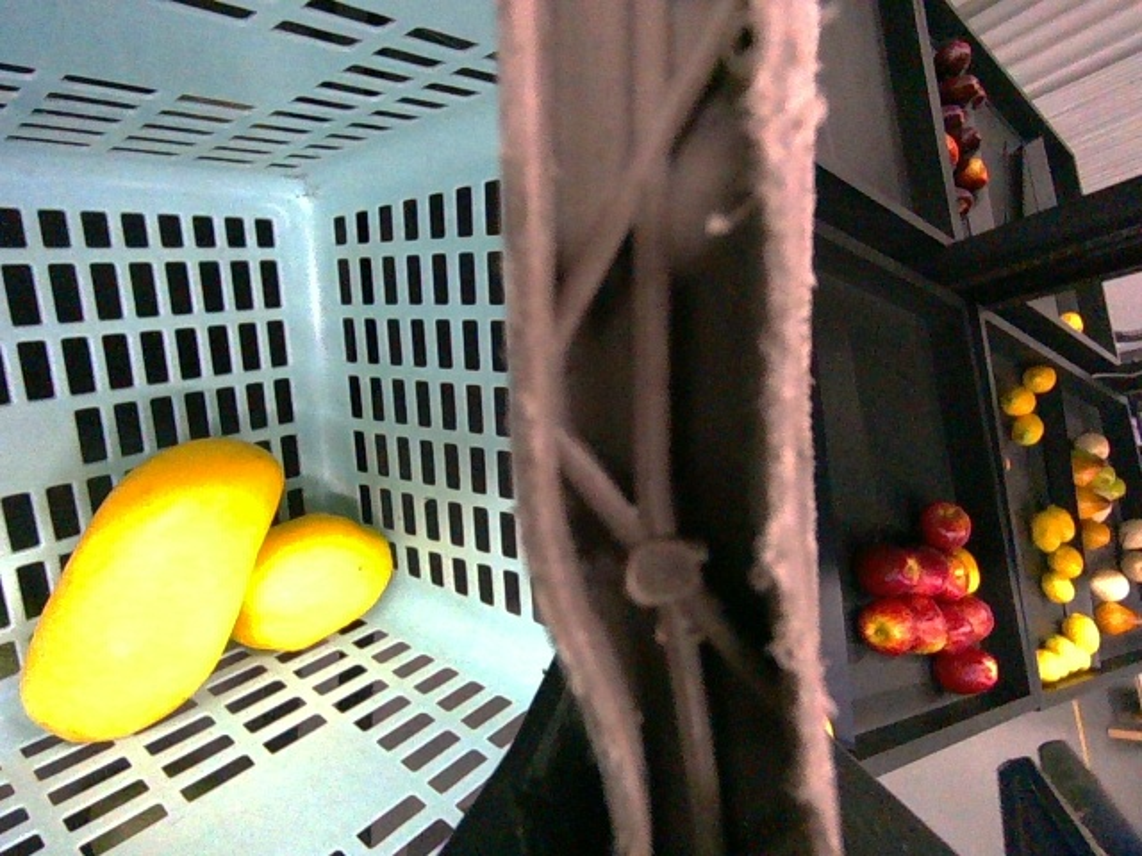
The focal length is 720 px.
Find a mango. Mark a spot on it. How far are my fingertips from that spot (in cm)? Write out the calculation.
Where the fingertips would meet: at (632, 587), depth ≈ 10.2 cm
Mango: at (145, 605), depth ≈ 23.2 cm
Ahead = object depth - fingertip depth = 23.2 - 10.2 = 13.0 cm
Right of the fingertips ≈ -14.9 cm
Down from the fingertips ≈ 3.4 cm
Total distance = sqrt(ahead^2 + right^2 + down^2) = sqrt(13.0^2 + (-14.9)^2 + 3.4^2) = 20.1 cm
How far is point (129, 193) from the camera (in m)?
0.266
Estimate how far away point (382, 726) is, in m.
0.264
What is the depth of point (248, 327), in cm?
30.8
